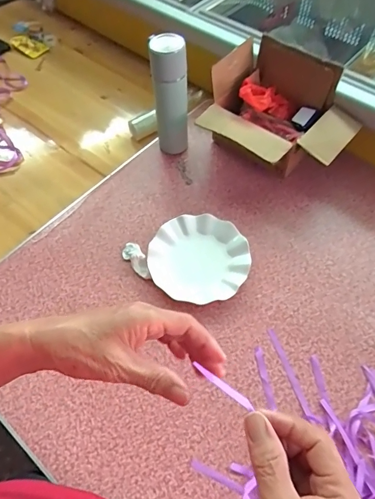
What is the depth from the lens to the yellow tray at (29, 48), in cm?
112.3
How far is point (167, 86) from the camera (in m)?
0.749
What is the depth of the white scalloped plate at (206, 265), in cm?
70.5
